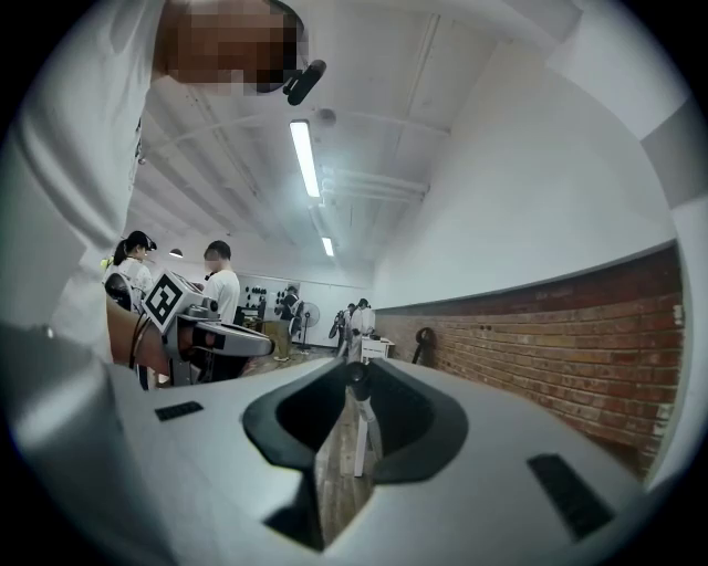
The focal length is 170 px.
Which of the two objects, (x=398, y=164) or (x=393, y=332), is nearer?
(x=398, y=164)

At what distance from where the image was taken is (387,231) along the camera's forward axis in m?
3.560

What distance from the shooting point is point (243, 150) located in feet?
6.107

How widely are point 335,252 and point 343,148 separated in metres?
3.227

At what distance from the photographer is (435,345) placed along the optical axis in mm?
1600

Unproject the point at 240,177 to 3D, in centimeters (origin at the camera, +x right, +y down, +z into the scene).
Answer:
(-219.7, -193.7, 246.6)

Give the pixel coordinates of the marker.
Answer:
(356, 390)

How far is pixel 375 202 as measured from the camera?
8.910ft

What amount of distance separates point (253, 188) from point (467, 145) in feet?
11.061

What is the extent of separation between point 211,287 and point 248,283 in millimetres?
4696

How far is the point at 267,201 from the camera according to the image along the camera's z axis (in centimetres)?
317.7

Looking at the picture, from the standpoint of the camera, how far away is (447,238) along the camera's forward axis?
54.28 inches

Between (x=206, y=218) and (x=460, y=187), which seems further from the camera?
(x=206, y=218)

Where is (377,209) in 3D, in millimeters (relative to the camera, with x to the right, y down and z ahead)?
(361, -1280, 2863)

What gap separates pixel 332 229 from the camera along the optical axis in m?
3.240

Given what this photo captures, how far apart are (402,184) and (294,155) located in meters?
1.629

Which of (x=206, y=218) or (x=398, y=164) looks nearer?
(x=398, y=164)

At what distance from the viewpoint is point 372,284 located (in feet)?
17.020
